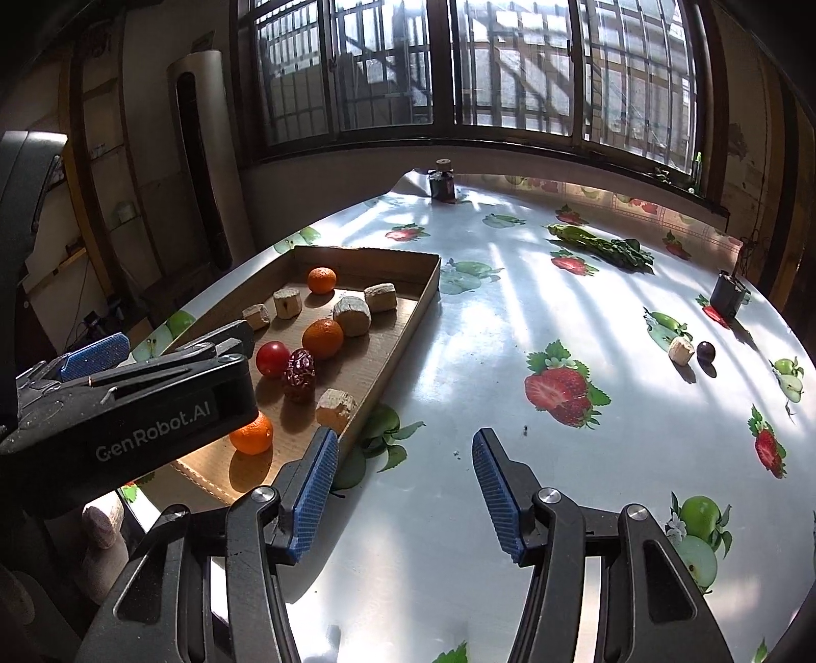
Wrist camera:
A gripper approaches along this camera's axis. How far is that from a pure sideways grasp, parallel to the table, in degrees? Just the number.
38
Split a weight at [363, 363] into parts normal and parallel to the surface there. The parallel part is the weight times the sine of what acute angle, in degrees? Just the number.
3
